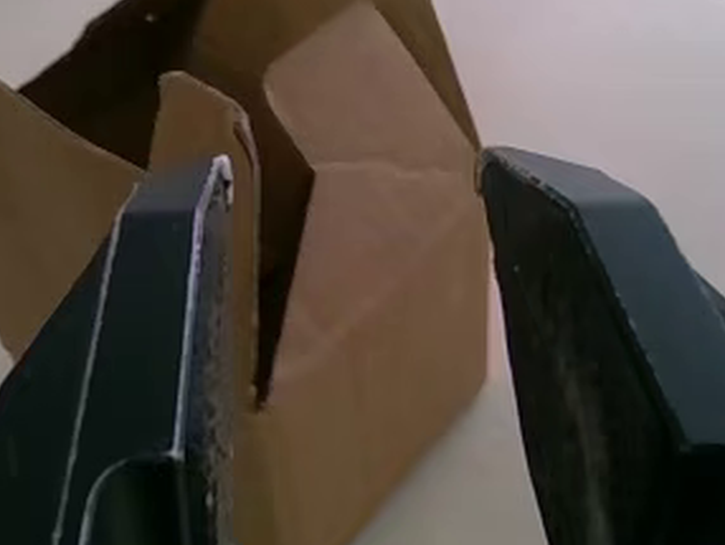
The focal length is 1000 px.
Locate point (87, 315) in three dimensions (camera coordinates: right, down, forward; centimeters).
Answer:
(-1.9, 0.3, 7.0)

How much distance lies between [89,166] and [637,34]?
18.7 cm

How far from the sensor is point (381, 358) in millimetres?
165

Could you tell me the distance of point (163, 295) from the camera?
7.1cm

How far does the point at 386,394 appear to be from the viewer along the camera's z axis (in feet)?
0.565

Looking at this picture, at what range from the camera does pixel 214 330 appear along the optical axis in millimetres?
74

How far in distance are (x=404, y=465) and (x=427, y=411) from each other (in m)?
0.013

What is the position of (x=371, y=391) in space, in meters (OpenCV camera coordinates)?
(0.001, 0.019, 0.167)

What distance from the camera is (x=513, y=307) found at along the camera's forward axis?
9.4 centimetres

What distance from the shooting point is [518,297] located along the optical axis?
9.3 cm

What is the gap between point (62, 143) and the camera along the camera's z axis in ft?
0.467

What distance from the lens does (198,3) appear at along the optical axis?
19.9 cm

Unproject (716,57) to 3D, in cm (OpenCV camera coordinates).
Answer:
(9.3, -5.7, 26.7)

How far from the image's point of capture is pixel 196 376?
66mm

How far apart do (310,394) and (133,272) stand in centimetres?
8.5

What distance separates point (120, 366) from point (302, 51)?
0.317 ft
